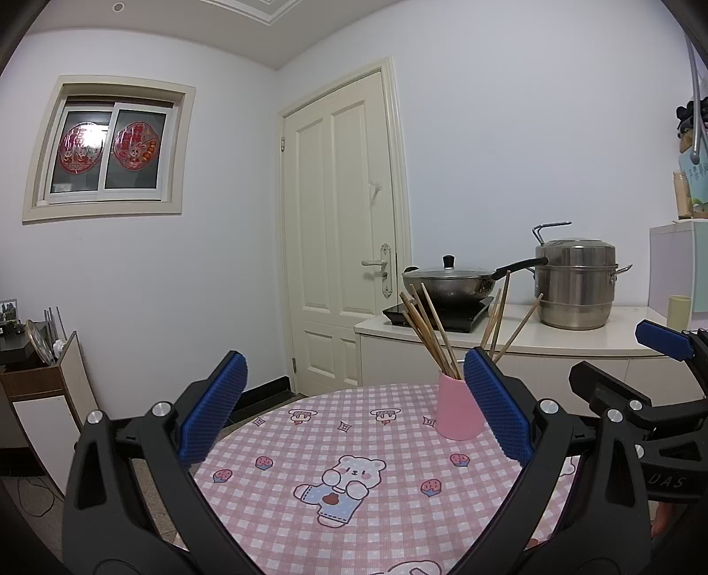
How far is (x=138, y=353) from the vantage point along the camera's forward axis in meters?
1.075

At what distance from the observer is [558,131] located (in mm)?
747

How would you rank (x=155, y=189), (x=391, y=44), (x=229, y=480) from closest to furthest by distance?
1. (x=229, y=480)
2. (x=391, y=44)
3. (x=155, y=189)

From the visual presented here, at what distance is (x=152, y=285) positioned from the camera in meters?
1.172

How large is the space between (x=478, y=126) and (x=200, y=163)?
1.510 m

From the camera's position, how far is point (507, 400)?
0.077m

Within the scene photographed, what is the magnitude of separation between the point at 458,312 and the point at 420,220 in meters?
0.567

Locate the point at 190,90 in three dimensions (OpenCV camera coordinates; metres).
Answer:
(-1.054, -1.156, 1.206)

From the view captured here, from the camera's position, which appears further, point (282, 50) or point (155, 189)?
point (282, 50)

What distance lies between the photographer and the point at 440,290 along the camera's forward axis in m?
0.760

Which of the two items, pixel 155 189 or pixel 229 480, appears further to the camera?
pixel 155 189

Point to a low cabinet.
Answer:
(44, 398)

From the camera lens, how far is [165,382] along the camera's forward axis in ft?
3.862

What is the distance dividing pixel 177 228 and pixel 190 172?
0.342 metres

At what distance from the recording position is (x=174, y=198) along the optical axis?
1.258 m

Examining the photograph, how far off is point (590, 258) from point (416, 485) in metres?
0.653

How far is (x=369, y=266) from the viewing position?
1.361 m

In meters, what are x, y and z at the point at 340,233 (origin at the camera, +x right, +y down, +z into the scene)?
(-0.087, -0.211, 1.460)
